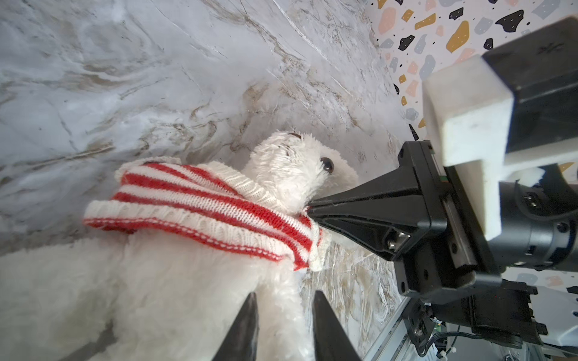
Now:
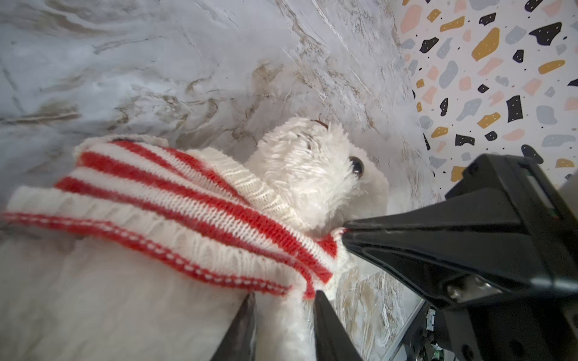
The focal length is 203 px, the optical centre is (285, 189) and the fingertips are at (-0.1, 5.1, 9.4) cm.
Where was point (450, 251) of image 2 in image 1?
[375, 213]
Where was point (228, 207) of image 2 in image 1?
[231, 201]
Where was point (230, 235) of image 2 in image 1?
[235, 219]
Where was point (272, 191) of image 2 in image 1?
[263, 188]
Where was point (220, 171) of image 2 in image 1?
[223, 178]
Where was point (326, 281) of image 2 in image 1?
[309, 248]
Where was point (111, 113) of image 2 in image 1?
[136, 143]
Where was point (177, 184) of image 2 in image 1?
[195, 189]
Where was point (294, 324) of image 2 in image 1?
[286, 281]
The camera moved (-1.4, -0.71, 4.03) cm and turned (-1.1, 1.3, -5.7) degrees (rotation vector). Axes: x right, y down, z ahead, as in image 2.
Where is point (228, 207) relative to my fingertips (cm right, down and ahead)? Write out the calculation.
Match in image 1: (231, 201)
Lens distortion: small
With the camera's turn undone = (231, 201) rotated by (1.1, -1.3, 5.7) degrees = (225, 191)
Disparity in y = 191 − 207 = -16 px
Pixels from centre = 191 − 189 = 2 px
Depth = (focal length × move down − pixels from centre × move ahead) ÷ disparity = (203 × (-0.71) − 2 × 4.03) ÷ (-16) = (-144.13 − 8.06) ÷ (-16) = -152.19 ÷ (-16) = 9.5 cm
Right of the camera = (x − centre x) × depth ÷ focal length = (228 − 285) × 9.5 ÷ 203 = -2.7 cm
Down from the camera = (y − centre y) × depth ÷ focal length = (207 − 189) × 9.5 ÷ 203 = 0.8 cm
Offset = (right, down, depth) − fingertips = (-2.7, 0.8, 9.5) − (-0.1, 5.1, 9.4) = (-2.6, -4.3, 0.1) cm
Between the fingers? no
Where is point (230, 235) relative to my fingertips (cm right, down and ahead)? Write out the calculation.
Match in image 1: (235, 219)
Lens distortion: small
With the camera's turn undone = (235, 219) rotated by (1.1, -1.3, 5.7) degrees = (228, 210)
Disparity in y = 210 − 235 = -25 px
Pixels from centre = 210 − 189 = 21 px
Depth = (focal length × move down − pixels from centre × move ahead) ÷ disparity = (203 × (-0.71) − 21 × 4.03) ÷ (-25) = (-144.13 − 84.63) ÷ (-25) = -228.76 ÷ (-25) = 9.2 cm
Right of the camera ≈ -2.5 cm
Down from the camera ≈ 1.9 cm
Offset = (right, down, depth) − fingertips = (-2.5, 1.9, 9.2) − (-0.1, 5.1, 9.4) = (-2.4, -3.2, -0.2) cm
Between the fingers? no
